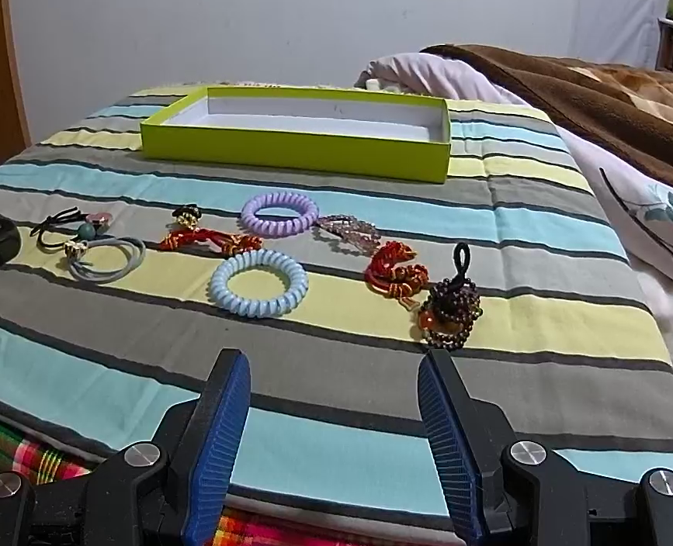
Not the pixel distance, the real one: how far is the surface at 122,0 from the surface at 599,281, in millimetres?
The straight-line distance between the surface at 122,0 and the surface at 599,281 is 1435 millimeters.
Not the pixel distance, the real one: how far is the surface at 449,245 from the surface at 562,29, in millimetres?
The straight-line distance between the surface at 449,245 and the surface at 562,29 is 1865 millimeters.
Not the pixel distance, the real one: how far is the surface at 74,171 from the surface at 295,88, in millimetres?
The straight-line distance between the surface at 74,171 and the surface at 295,88 is 254 millimeters.
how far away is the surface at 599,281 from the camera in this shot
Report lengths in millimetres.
The z-distance from the camera to the surface at 599,281 is 265 millimeters.
